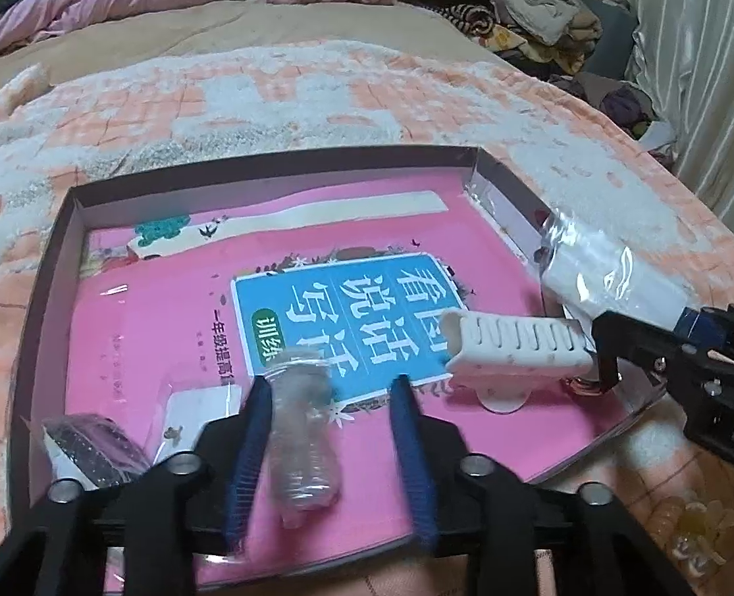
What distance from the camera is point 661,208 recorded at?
37.9cm

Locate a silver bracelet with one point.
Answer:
(302, 445)

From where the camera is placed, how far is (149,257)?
215 mm

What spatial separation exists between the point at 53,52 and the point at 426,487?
3.577ft

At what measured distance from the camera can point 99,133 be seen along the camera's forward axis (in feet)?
1.025

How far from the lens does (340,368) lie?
0.607 ft

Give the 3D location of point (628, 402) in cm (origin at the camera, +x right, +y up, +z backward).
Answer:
(15.0, -5.9, -19.1)

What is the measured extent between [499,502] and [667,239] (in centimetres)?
40.9

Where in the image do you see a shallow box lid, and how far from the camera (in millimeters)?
(47, 293), 155 millimeters

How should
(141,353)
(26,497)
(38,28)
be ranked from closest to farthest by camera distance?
(26,497), (141,353), (38,28)

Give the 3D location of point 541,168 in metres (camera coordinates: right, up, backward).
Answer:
(0.184, 0.133, -0.381)

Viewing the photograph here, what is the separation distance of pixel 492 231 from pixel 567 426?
153 mm

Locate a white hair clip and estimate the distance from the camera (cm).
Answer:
(516, 343), 16.7 cm

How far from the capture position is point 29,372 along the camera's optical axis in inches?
4.87

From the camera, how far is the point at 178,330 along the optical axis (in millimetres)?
185

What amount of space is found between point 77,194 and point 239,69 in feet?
1.157

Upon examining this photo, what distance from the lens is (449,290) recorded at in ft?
0.763

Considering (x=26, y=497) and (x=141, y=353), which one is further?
(x=141, y=353)

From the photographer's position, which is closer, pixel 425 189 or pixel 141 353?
pixel 141 353

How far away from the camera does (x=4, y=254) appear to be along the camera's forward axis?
0.188m
